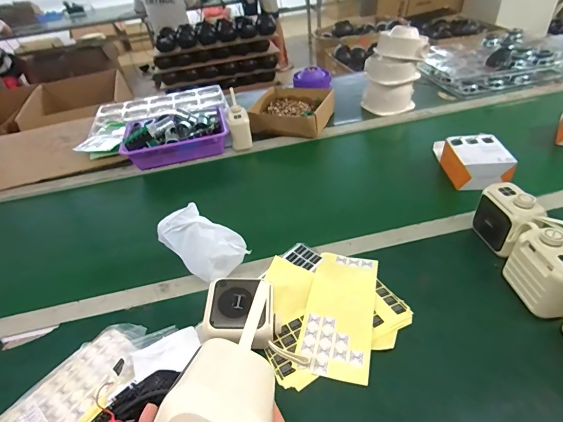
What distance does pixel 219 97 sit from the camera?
1.209m

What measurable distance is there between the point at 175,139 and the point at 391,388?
28.43 inches

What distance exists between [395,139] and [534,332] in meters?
0.751

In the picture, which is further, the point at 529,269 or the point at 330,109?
the point at 330,109

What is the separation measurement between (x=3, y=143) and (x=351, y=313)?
1.244 m

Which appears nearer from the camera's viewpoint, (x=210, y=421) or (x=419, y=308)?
(x=210, y=421)

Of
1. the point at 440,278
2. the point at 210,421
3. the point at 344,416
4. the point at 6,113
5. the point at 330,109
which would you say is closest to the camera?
the point at 210,421

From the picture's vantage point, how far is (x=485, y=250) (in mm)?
567

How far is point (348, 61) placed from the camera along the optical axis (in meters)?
1.745

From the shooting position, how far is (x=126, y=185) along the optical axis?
87.6 cm

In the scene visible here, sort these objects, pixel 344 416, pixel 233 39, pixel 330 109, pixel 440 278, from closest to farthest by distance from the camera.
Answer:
pixel 344 416
pixel 440 278
pixel 330 109
pixel 233 39

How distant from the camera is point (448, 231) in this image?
0.616 m

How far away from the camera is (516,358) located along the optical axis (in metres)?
0.423

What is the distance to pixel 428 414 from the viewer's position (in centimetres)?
38.4

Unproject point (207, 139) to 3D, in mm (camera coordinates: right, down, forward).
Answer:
(-190, -184, 864)

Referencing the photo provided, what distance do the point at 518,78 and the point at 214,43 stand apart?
74.92 inches

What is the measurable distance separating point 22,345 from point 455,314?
0.645m

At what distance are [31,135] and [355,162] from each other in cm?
108.0

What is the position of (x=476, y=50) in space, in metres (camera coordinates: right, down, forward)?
(0.703, -0.580, 1.241)

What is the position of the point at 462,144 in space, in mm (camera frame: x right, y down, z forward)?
(382, -142, 727)

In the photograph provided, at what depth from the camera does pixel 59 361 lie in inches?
18.82

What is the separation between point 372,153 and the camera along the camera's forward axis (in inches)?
43.38

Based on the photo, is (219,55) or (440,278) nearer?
(440,278)
